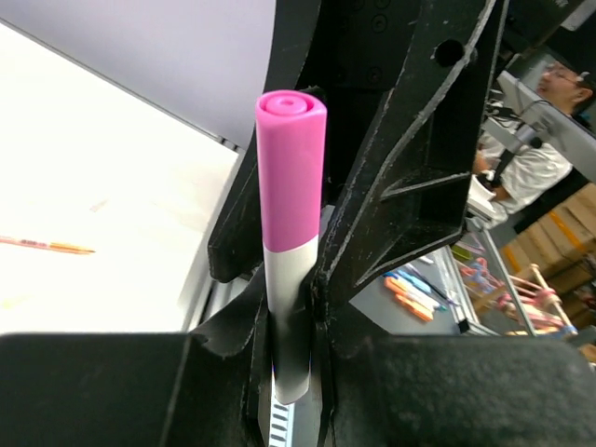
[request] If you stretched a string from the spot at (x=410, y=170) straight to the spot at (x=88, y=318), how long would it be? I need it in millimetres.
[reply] Looks like 375 mm.
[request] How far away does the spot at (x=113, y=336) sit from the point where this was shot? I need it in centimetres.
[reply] Roughly 3.5 cm.
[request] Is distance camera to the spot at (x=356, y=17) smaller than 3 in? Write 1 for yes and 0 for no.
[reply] 0
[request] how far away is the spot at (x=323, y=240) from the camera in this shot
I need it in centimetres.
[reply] I'd estimate 9.7 cm.
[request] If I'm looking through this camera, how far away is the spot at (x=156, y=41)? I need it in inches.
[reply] Estimated at 27.9 in.
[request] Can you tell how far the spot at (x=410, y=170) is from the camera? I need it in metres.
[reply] 0.119 m from the camera.
